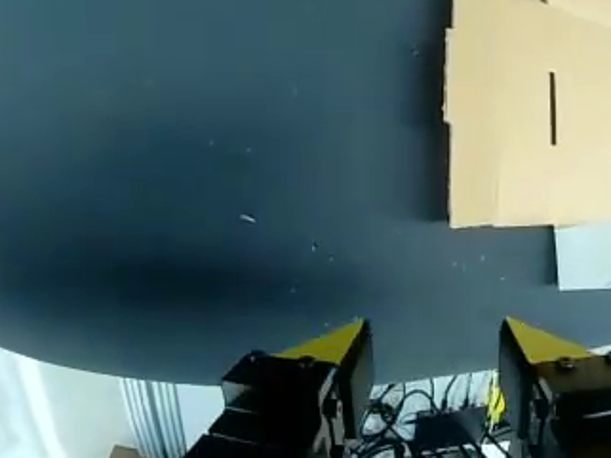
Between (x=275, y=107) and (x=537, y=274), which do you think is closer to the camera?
(x=275, y=107)

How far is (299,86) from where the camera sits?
0.177 meters

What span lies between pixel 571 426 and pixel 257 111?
6.55 inches

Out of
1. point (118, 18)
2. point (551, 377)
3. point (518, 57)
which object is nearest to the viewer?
point (551, 377)

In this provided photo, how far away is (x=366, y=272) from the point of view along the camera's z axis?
191mm

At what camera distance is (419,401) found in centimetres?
91.6

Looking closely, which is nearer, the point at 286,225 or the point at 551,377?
the point at 551,377

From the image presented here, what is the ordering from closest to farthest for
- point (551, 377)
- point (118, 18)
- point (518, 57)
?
point (551, 377)
point (118, 18)
point (518, 57)

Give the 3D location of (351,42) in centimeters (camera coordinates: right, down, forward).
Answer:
(1.8, -8.8, 17.6)

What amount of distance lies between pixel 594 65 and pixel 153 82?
0.850 feet

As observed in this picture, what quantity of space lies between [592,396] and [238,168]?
0.159 m

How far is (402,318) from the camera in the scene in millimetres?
196

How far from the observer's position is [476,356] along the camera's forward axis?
20.3 centimetres

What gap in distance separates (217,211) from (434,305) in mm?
116

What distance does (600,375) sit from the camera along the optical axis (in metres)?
0.062

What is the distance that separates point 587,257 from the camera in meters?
0.174

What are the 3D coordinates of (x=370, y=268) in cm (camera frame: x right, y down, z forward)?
(3.1, 1.9, 19.1)

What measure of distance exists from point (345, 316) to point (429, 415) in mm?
894

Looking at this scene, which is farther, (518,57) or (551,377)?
(518,57)

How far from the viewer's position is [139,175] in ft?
0.574

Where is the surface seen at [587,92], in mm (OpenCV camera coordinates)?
(171, -85, 192)

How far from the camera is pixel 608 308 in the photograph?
21.2cm

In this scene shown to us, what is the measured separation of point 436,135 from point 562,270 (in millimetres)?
108
